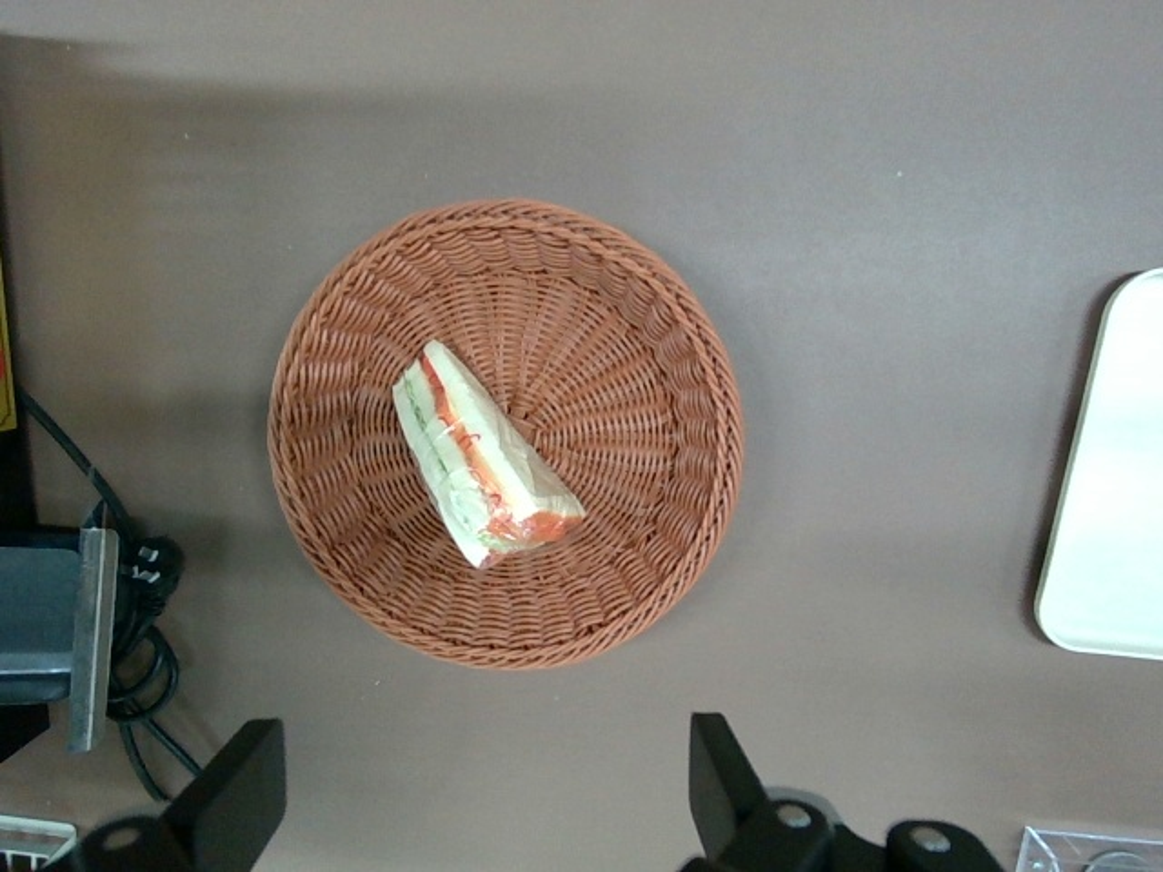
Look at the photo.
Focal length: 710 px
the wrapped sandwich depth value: 38 cm
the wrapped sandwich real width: 6 cm
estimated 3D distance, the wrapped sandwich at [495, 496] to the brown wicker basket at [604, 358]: 14 cm
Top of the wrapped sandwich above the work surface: 12 cm
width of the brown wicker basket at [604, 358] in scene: 29 cm
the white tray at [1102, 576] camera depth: 49 cm
